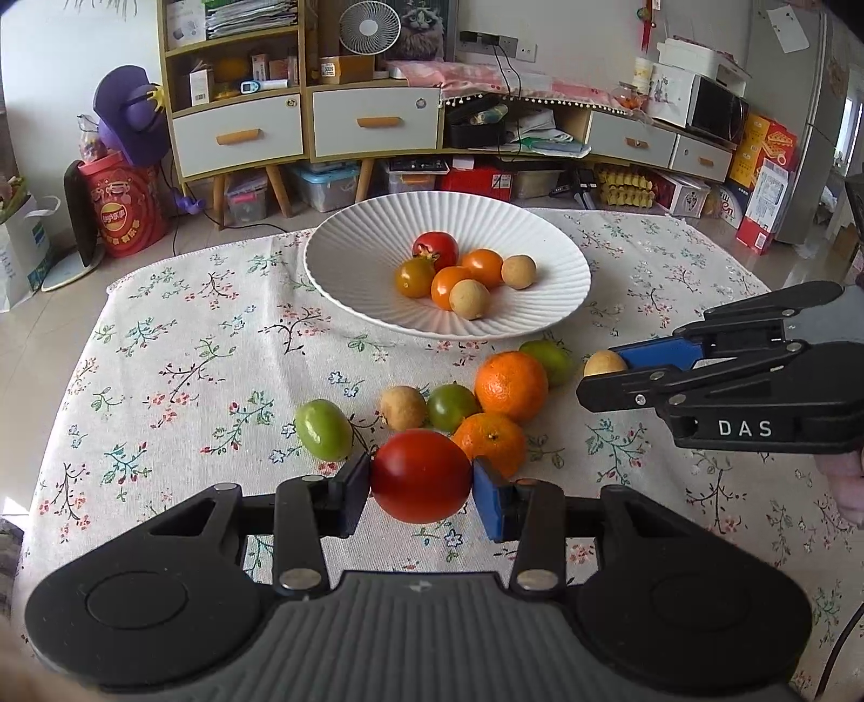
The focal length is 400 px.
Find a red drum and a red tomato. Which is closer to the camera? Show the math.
Red drum: at (122, 211), depth ≈ 88.4 cm
Red tomato: at (422, 476), depth ≈ 13.8 cm
Comparison: 13.8 < 88.4
Answer: red tomato
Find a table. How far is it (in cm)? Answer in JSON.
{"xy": [179, 351], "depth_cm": 25.4}
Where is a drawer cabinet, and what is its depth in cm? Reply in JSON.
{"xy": [303, 125], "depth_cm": 90.3}
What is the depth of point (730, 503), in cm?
18.2
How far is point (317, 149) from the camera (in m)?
0.965
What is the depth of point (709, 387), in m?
0.111
